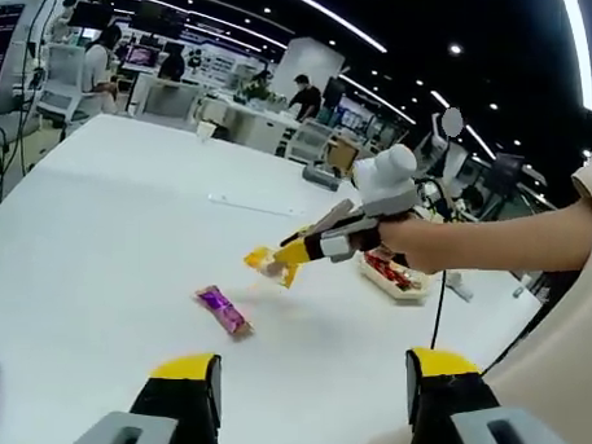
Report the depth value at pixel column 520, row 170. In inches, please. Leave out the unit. 60.1
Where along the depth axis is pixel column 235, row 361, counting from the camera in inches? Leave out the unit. 11.4
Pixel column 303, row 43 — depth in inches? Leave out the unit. 200.3
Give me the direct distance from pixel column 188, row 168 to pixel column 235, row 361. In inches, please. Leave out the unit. 23.0
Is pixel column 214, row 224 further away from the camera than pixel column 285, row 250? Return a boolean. true
